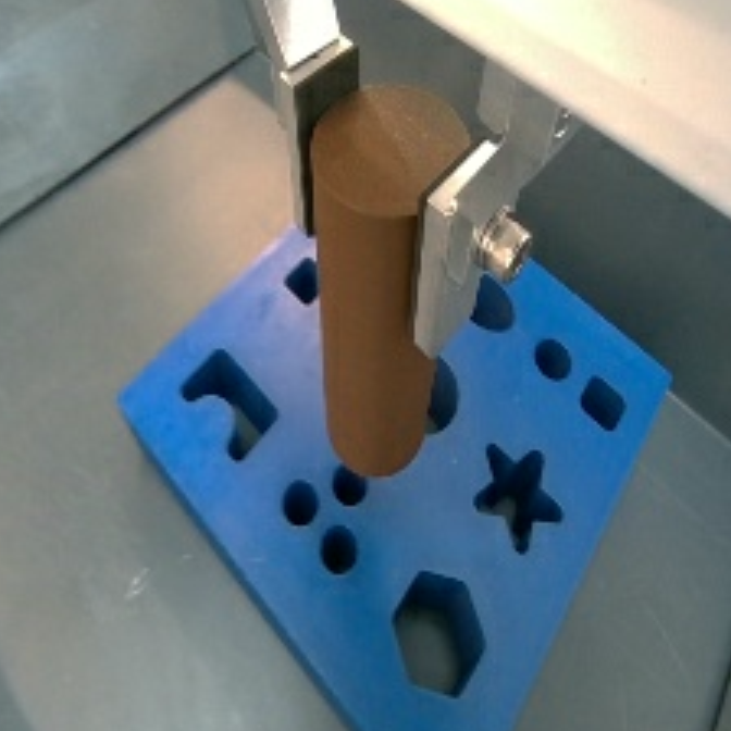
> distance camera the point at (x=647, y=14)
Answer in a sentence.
The z-distance from the camera to the point at (x=647, y=14) is 6.3 centimeters.
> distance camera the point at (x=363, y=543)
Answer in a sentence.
The z-distance from the camera to the point at (x=363, y=543) is 25.1 centimeters.
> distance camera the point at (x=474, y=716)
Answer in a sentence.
The z-distance from the camera to the point at (x=474, y=716) is 22.3 centimeters.
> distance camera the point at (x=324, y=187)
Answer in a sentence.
The z-distance from the camera to the point at (x=324, y=187) is 12.0 centimeters.
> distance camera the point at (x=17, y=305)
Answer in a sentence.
The z-distance from the camera to the point at (x=17, y=305) is 35.4 centimeters.
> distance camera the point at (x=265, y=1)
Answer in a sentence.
The z-distance from the camera to the point at (x=265, y=1) is 11.6 centimeters.
